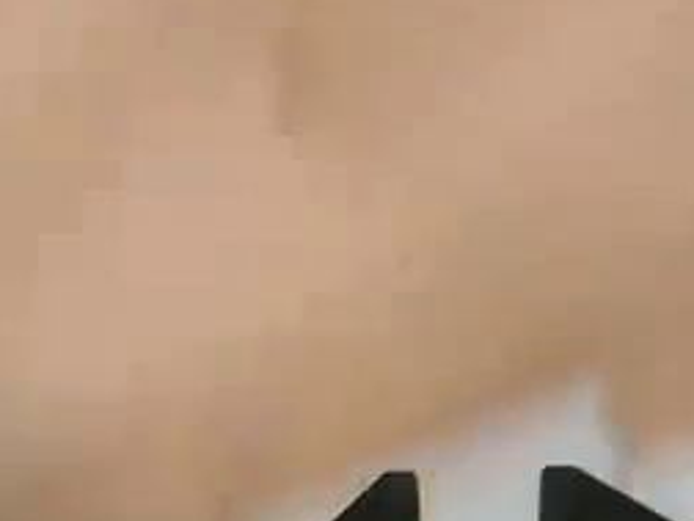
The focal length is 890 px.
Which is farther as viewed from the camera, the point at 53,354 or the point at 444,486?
the point at 53,354

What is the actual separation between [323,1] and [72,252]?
0.321ft

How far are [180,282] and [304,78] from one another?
0.064 meters

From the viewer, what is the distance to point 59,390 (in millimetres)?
256

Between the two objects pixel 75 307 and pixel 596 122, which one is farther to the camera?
pixel 75 307

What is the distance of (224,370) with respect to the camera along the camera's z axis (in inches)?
9.55

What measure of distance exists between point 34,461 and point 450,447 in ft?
0.396

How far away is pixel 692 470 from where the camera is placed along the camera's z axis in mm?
207

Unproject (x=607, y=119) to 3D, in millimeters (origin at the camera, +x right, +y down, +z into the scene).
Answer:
(64, -34, 221)

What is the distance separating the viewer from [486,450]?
22.1cm

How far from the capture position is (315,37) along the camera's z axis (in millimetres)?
243

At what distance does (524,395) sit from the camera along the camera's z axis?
0.220 metres

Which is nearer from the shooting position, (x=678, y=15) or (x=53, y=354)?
(x=678, y=15)

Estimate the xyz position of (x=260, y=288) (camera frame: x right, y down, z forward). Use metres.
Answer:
(-0.023, 0.008, 0.242)

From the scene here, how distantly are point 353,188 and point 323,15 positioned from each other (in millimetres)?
47

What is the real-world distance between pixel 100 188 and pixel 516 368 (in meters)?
0.126

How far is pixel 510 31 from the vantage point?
0.752ft

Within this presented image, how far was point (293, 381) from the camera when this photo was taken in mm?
237

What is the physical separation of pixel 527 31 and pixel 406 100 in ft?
0.114

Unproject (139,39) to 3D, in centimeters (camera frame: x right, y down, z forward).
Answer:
(-5.7, -6.0, 25.7)

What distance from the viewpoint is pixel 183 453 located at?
0.800ft
